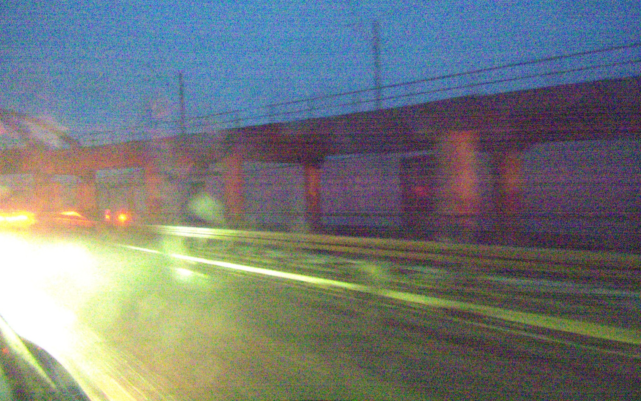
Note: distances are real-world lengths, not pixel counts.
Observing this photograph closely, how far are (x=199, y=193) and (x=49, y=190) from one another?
22.8 m

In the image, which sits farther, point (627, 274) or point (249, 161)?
point (249, 161)

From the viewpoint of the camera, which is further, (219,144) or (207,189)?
(207,189)

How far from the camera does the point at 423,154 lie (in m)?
27.2

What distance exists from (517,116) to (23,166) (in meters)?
40.0

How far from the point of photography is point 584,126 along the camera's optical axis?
490 inches

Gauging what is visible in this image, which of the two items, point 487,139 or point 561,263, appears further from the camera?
point 487,139

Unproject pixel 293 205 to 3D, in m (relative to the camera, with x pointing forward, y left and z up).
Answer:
(37.64, 2.44, -0.68)

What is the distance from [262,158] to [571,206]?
19557 mm

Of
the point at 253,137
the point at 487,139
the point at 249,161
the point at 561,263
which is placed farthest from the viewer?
the point at 249,161

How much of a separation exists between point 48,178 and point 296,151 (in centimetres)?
2585

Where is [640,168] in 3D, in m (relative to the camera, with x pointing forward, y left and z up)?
(18.69, -18.23, 1.67)

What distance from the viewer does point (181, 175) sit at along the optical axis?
55417 mm

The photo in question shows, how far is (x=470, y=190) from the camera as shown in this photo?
1099 centimetres

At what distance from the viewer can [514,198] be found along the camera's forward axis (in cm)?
1636

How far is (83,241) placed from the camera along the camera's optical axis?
49.4 feet

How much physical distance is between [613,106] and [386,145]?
27.7 feet

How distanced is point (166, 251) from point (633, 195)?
2437 cm

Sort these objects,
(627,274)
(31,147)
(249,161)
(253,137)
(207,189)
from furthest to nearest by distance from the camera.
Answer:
1. (207,189)
2. (31,147)
3. (249,161)
4. (253,137)
5. (627,274)

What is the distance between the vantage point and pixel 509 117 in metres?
12.9

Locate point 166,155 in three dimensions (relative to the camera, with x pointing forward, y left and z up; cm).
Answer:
(2433, 1090, 307)

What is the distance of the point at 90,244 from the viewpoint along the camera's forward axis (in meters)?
13.8

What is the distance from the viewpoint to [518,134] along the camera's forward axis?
13.6 meters
